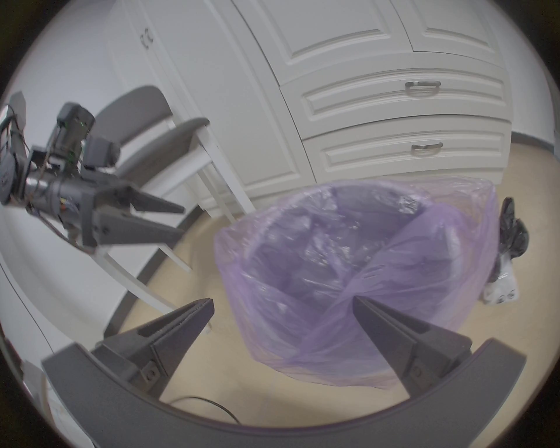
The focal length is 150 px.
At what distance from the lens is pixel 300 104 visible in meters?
0.38

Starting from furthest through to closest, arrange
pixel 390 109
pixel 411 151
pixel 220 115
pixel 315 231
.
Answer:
1. pixel 220 115
2. pixel 411 151
3. pixel 390 109
4. pixel 315 231

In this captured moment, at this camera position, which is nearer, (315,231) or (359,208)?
(359,208)

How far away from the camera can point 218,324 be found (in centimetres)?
38.0

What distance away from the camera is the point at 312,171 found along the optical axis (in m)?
0.53

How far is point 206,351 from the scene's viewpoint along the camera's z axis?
1.043 ft

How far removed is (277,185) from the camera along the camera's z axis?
633mm

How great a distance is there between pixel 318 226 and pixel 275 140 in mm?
401

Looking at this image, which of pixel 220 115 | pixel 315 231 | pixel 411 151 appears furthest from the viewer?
pixel 220 115

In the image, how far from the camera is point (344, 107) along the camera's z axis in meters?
0.34

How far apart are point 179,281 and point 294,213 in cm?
71.7

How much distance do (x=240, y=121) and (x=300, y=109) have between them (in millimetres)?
226

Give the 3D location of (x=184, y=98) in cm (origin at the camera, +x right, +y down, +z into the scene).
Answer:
(-39.5, -52.1, 43.9)

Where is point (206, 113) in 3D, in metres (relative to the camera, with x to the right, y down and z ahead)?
(-0.294, -0.440, 0.479)

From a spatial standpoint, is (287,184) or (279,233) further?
(287,184)

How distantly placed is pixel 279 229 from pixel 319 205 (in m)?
0.07

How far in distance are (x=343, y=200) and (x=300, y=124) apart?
348 millimetres

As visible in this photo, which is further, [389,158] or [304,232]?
[389,158]

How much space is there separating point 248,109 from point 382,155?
1.538 ft

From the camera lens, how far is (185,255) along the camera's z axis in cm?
79.5

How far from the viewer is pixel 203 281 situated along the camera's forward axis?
0.56 metres

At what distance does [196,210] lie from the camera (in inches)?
43.92

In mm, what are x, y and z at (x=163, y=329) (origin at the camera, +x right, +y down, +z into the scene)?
(-48, 44, 45)
